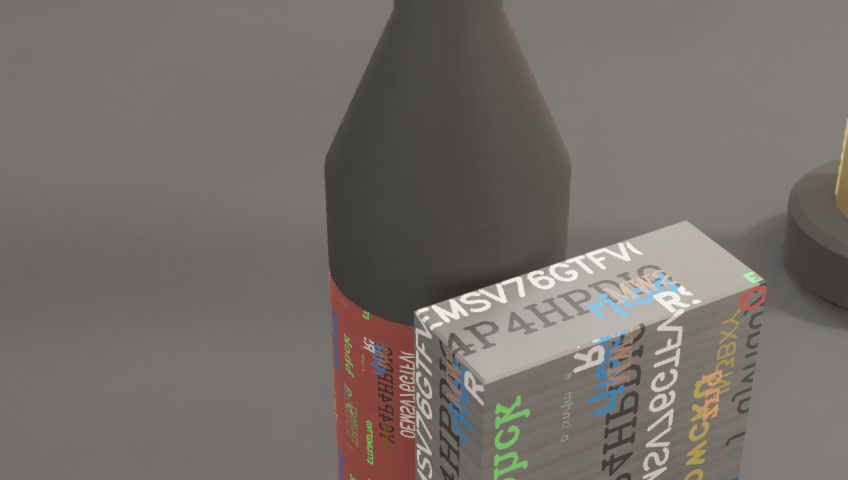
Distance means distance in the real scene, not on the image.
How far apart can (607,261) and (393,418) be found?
86 millimetres

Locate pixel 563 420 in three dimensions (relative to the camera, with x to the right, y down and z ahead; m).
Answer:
(0.039, 0.051, 0.434)

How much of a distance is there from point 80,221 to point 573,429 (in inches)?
16.56

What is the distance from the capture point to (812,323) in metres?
0.71

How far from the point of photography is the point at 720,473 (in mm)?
486

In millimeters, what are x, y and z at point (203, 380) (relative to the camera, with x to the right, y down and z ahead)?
(-98, 62, 681)

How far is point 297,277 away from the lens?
0.75 m

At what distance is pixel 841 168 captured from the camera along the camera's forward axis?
0.73 meters

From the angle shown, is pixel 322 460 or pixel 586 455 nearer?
pixel 586 455

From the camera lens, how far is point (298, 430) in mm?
653

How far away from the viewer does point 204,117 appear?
0.88 meters

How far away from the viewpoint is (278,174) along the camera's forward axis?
83.0cm

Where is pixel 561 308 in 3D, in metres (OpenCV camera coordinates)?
(0.039, 0.020, 0.438)

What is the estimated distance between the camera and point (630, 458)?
0.46 metres

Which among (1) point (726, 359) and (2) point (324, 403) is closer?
(1) point (726, 359)

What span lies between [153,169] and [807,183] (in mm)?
345

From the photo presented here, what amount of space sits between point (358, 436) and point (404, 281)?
0.236ft

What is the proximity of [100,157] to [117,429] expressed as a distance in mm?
235

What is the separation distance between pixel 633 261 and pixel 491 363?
0.07m

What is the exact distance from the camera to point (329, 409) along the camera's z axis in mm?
664
